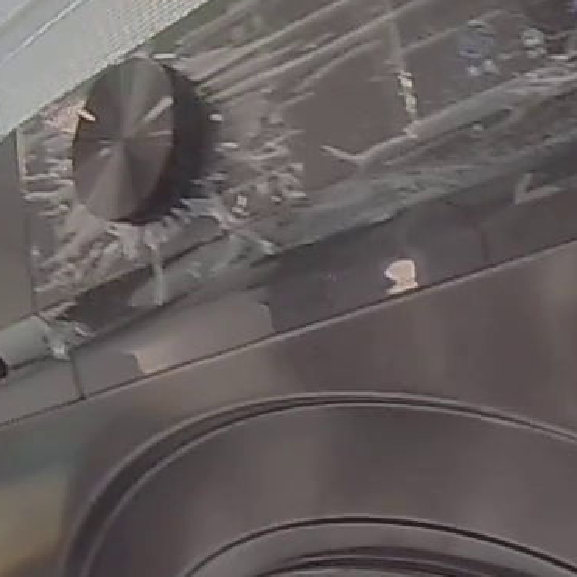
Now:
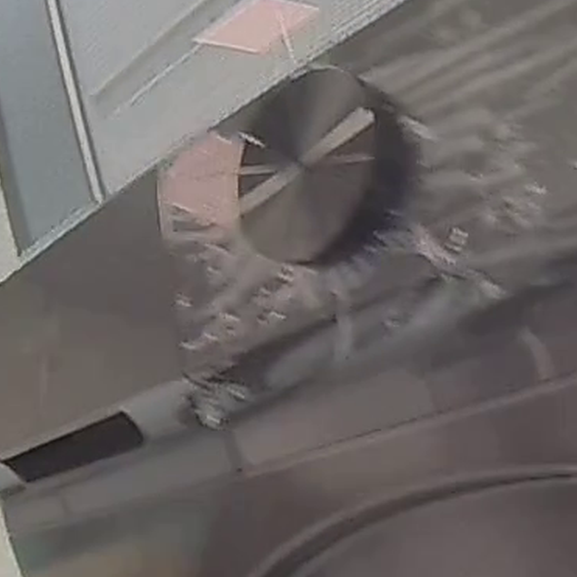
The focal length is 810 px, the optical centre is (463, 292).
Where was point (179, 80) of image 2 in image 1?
[82, 17]
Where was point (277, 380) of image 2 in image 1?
[109, 318]
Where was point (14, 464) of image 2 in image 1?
out of view
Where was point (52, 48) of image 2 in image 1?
out of view
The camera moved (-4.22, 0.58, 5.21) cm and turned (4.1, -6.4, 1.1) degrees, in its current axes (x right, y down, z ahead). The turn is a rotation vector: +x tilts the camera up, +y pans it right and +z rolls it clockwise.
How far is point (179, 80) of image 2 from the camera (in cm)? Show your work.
Same point in image 1: (82, 17)
Lens distortion: too large to triangulate
Estimated depth ≈ 125.6 cm
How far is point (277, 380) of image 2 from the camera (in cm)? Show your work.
Same point in image 1: (109, 318)
Lens distortion: too large to triangulate
Estimated depth ≈ 26.2 cm
